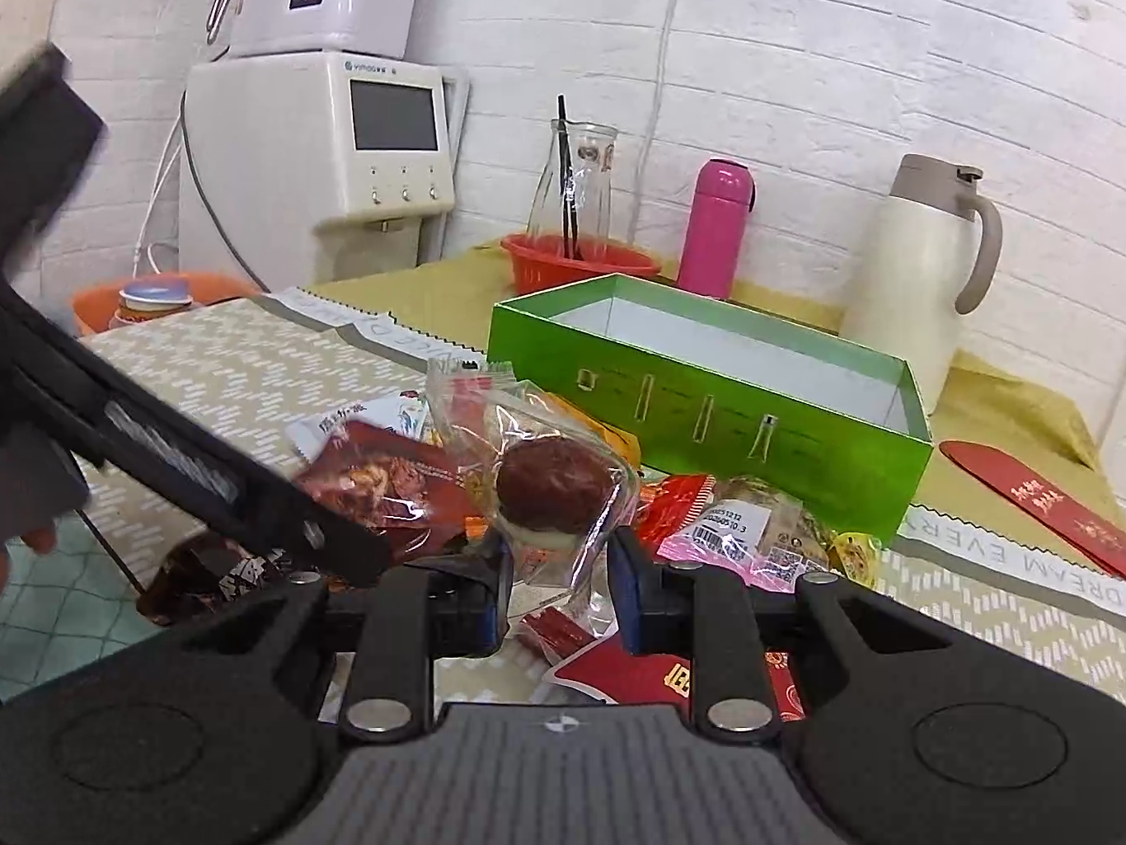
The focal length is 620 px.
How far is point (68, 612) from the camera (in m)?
0.17
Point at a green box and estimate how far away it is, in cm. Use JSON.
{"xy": [719, 387], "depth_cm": 33.6}
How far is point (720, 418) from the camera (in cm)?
34.1
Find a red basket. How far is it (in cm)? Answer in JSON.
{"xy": [541, 265], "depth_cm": 65.0}
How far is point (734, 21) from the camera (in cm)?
64.4
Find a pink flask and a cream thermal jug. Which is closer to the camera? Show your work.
Pink flask: at (724, 190), depth ≈ 63.4 cm
Cream thermal jug: at (925, 272), depth ≈ 52.1 cm
Depths: 52.1 < 63.4
Closer to the camera: cream thermal jug
